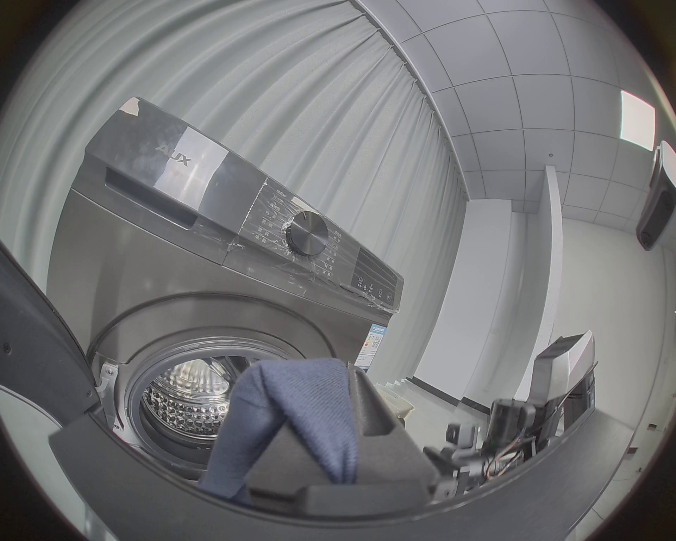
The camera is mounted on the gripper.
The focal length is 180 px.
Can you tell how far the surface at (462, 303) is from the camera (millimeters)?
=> ~2079 millimeters.
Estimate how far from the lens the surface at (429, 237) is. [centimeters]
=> ~163.1 centimeters.
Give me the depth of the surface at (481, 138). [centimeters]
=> ~150.3 centimeters.
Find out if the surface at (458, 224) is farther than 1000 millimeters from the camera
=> Yes.
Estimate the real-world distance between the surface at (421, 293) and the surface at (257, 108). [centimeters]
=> ~186.8 centimeters.
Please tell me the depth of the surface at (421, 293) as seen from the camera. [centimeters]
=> ~170.7 centimeters.
